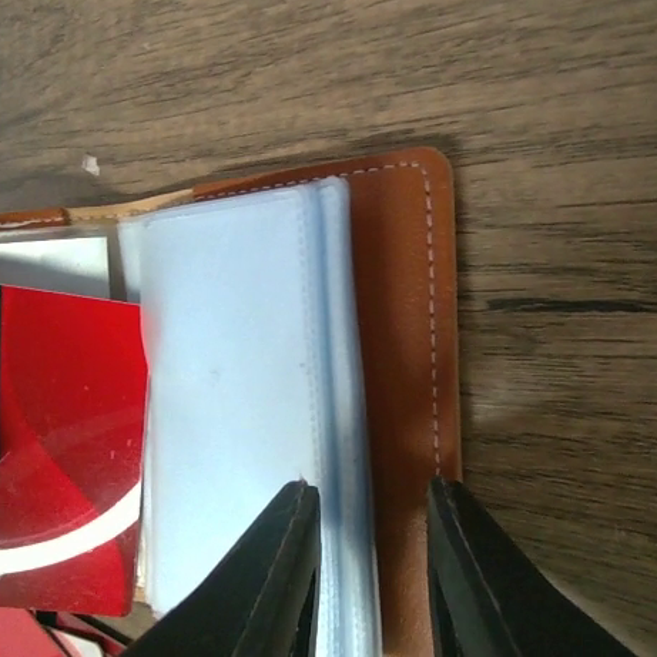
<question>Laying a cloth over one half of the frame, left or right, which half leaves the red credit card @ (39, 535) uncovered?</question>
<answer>right</answer>
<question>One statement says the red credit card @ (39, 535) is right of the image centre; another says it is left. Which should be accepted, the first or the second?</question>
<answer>the second</answer>
